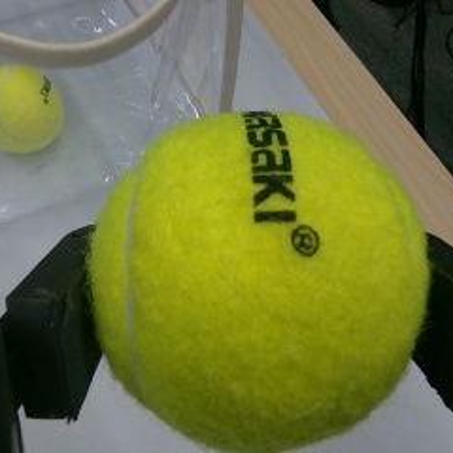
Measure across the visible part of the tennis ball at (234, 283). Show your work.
Physical size ~ 5.9 cm
Opposite edges: (93, 298), (427, 263)
Size in pixels = sqrt((427 - 93)**2 + (298 - 263)**2) = 336 px
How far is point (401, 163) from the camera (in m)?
0.41
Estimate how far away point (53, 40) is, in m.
0.39
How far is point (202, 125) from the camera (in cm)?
7.8
